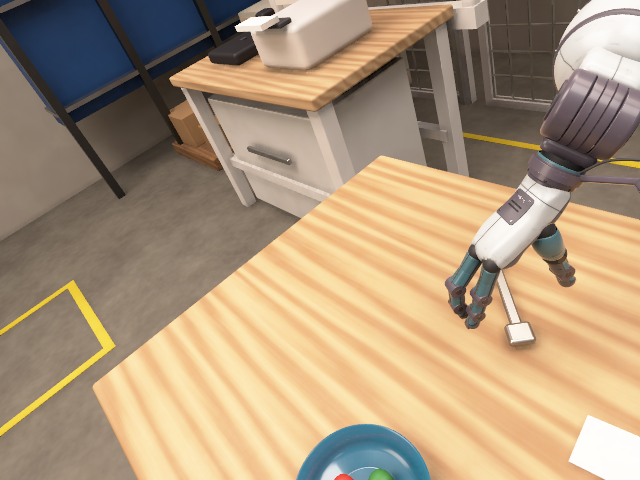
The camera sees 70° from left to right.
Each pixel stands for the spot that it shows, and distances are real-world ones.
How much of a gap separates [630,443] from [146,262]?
8.403 ft

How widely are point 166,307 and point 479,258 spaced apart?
6.601 feet

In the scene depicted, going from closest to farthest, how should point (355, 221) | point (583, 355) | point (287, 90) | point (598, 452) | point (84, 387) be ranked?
point (598, 452) < point (583, 355) < point (355, 221) < point (287, 90) < point (84, 387)

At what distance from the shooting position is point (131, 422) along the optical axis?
837mm

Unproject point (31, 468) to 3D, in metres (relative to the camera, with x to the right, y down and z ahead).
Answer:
(-1.137, 0.900, 1.813)

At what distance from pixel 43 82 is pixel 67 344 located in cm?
175.9

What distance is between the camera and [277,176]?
7.448 feet

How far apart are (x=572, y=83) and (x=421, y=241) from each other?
49.2 centimetres

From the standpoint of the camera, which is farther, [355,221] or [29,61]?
[29,61]

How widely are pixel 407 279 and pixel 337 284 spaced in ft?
0.469

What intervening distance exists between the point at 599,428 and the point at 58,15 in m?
3.616

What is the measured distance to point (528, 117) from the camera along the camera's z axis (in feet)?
8.374

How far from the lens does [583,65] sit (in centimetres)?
52.9

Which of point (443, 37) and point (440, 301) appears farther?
point (443, 37)

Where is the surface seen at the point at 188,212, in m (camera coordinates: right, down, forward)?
(-0.858, -0.179, 3.002)

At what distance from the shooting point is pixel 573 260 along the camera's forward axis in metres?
0.791

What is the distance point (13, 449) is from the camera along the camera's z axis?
1.921 meters

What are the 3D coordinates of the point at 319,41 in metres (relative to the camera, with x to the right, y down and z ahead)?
(-0.002, -0.726, 1.682)

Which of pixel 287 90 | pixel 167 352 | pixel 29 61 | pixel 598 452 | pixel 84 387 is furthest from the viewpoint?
pixel 29 61

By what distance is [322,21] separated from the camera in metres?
1.664

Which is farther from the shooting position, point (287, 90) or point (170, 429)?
point (287, 90)

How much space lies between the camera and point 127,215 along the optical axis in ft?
10.713

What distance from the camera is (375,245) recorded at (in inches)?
38.90
